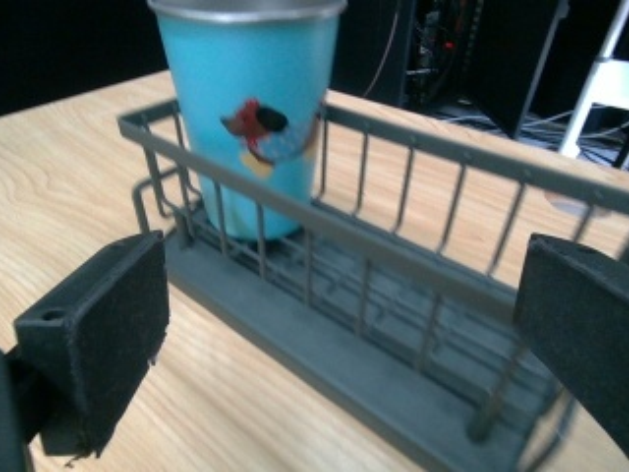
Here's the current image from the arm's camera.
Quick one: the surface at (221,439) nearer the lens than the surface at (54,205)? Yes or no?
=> Yes.
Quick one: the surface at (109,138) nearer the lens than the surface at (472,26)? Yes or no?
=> Yes.
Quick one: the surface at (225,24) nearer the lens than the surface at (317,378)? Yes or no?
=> Yes.
